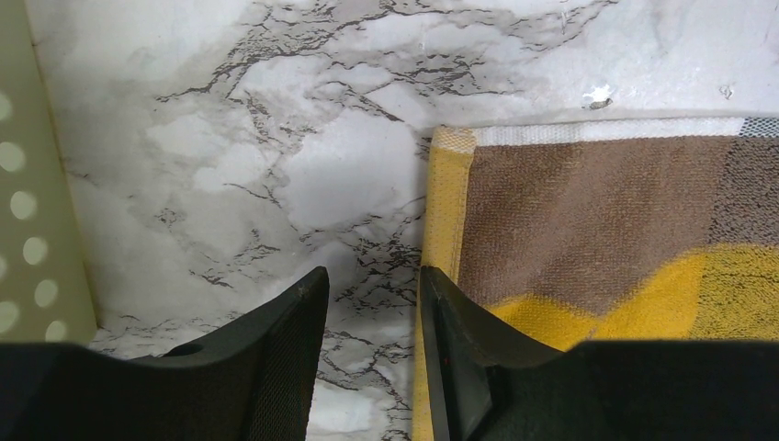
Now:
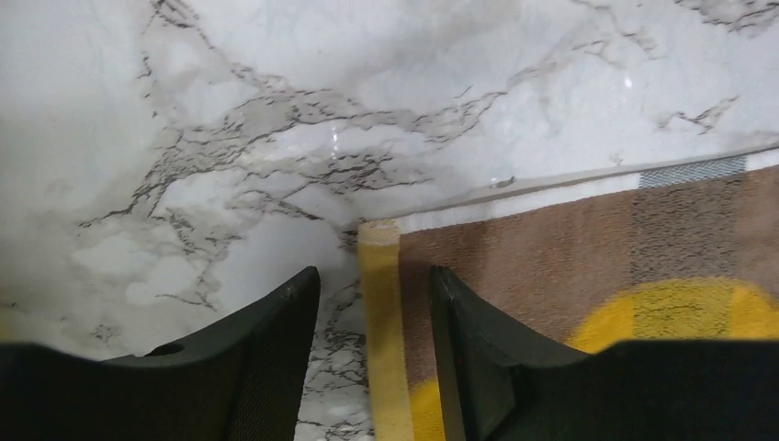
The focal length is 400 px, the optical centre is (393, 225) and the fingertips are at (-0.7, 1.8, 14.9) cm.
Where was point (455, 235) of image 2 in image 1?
[534, 156]
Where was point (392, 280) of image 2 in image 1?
[460, 195]
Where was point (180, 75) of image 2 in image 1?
out of view
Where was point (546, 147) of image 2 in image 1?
[650, 69]
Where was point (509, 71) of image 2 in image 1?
out of view
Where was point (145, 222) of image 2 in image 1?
[222, 103]
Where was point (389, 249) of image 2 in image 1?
[462, 158]
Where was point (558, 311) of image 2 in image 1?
[627, 259]
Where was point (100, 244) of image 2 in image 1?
[174, 122]
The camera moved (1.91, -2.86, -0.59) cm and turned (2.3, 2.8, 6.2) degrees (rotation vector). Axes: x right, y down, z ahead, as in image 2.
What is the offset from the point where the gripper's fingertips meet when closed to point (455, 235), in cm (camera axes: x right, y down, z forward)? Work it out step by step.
Match in image 1: (534, 156)
Lens distortion: small
With the camera's turn undone = (534, 156) rotated by (-2.3, -2.8, -6.2) degrees = (504, 160)
Shift in y = 160 - 235 = -75 px
Pixels from centre = 160 - 225 = -65 px
Depth = (focal length * move down - pixels from centre * move ahead) / shift = (400 * (-2.86) - (-65) * (-0.59)) / (-75) = (-1144 - 38.35) / (-75) = -1182.35 / (-75) = 15.8 cm
Right of the camera = (x - centre x) * depth / focal length = (455 - 393) * 15.8 / 400 = 2.4 cm
Down from the camera = (y - centre y) * depth / focal length = (235 - 225) * 15.8 / 400 = 0.4 cm
From the fingertips = (right, down, depth) - fingertips = (2.4, 0.4, 15.8) - (-0.7, 1.8, 14.9) = (3.1, -1.4, 0.9) cm
Between the fingers? no
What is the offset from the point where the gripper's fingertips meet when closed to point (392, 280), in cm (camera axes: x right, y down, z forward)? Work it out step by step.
Match in image 1: (460, 195)
Lens distortion: small
With the camera's turn undone = (460, 195) rotated by (-2.3, -2.8, -6.2) degrees = (437, 205)
Shift in y = 205 - 280 = -75 px
Pixels from centre = 205 - 225 = -20 px
Depth = (focal length * move down - pixels from centre * move ahead) / shift = (400 * (-2.86) - (-20) * (-0.59)) / (-75) = (-1144 - 11.8) / (-75) = -1155.8 / (-75) = 15.4 cm
Right of the camera = (x - centre x) * depth / focal length = (392 - 393) * 15.4 / 400 = 0.0 cm
Down from the camera = (y - centre y) * depth / focal length = (280 - 225) * 15.4 / 400 = 2.1 cm
From the fingertips = (right, down, depth) - fingertips = (0.0, 2.1, 15.4) - (-0.7, 1.8, 14.9) = (0.7, 0.3, 0.5) cm
Between the fingers? yes
